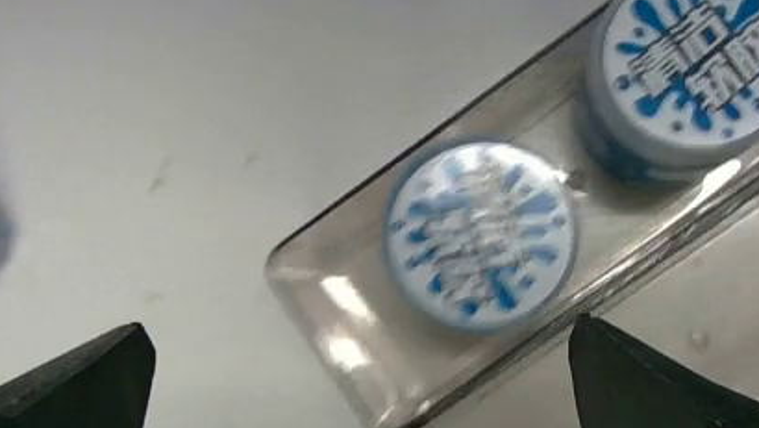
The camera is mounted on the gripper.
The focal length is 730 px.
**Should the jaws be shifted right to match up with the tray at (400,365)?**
yep

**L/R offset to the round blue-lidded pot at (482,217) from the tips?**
3.6 centimeters right

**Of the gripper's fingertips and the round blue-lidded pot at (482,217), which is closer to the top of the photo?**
the round blue-lidded pot at (482,217)

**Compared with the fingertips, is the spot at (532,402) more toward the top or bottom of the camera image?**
bottom

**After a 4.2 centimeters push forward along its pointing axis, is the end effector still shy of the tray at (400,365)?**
yep

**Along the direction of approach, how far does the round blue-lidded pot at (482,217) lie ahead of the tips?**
7.4 centimeters

